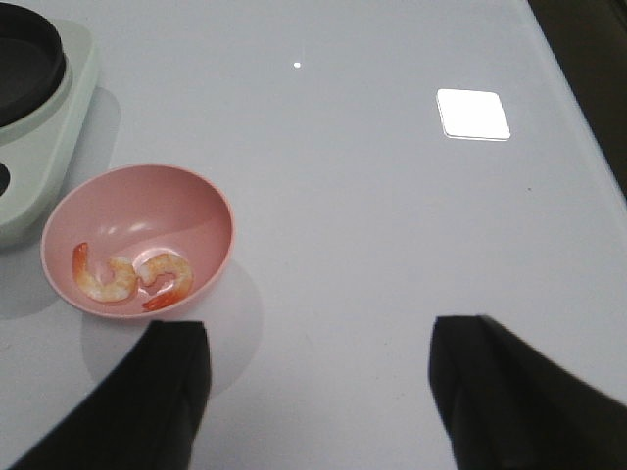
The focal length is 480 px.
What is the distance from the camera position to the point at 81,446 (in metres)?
0.07

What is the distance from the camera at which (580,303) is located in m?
0.42

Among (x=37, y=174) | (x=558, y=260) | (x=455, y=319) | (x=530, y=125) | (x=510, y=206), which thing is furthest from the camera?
(x=530, y=125)

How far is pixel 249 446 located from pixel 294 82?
38.1 centimetres

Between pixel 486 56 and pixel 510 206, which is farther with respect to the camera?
pixel 486 56

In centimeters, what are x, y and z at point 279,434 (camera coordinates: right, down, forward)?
(-2.2, 14.8, 34.2)

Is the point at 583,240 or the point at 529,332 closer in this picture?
the point at 529,332

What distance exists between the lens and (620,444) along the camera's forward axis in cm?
6.8

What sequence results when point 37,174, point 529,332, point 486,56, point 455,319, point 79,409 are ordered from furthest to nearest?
1. point 486,56
2. point 529,332
3. point 37,174
4. point 455,319
5. point 79,409

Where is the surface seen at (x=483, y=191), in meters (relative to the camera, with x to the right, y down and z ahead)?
(0.173, -0.032, 0.484)

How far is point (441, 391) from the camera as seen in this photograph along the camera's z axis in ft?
0.35

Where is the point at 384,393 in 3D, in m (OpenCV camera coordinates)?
(0.056, 0.128, 0.365)

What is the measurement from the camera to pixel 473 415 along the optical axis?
8.8 cm

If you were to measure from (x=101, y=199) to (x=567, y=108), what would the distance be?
51.5cm

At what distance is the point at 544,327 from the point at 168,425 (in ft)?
1.30

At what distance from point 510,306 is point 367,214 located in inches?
5.78

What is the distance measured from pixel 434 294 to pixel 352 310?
0.244 ft

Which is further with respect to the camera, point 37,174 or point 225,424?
point 37,174

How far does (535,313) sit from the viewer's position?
0.41m

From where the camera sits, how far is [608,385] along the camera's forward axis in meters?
0.38

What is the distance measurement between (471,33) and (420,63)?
0.10 meters

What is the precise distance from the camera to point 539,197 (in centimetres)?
48.7

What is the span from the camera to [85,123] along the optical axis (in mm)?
482
